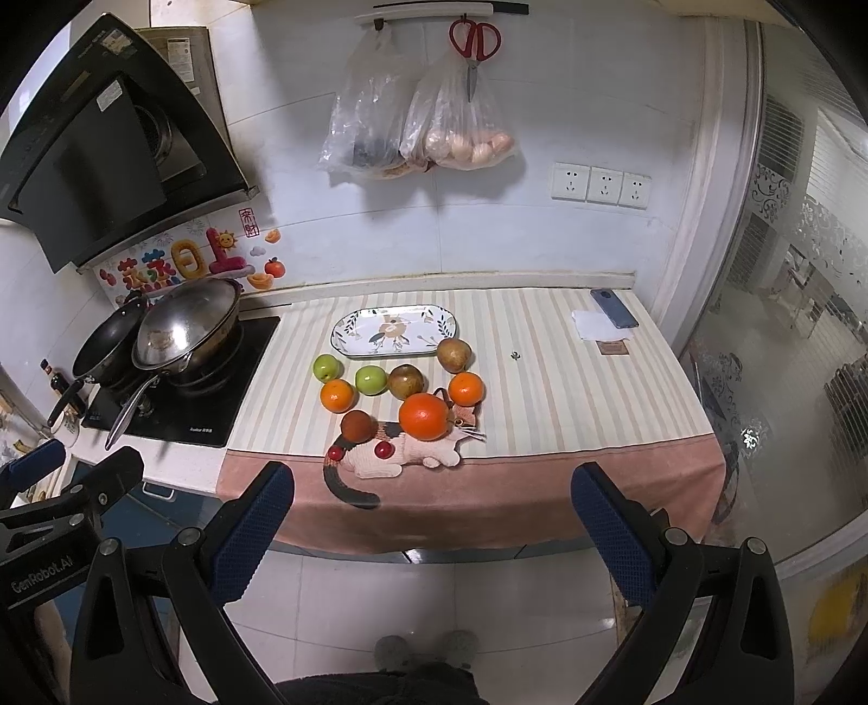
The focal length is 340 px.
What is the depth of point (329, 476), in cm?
51.7
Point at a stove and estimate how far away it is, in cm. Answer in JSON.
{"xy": [194, 407], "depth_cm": 62.6}
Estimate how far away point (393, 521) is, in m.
0.500
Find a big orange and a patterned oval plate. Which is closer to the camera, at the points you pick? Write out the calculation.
Big orange: at (423, 415), depth ≈ 52.0 cm
Patterned oval plate: at (384, 331), depth ≈ 74.3 cm
Depths: 52.0 < 74.3
Answer: big orange
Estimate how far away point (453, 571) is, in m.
1.035
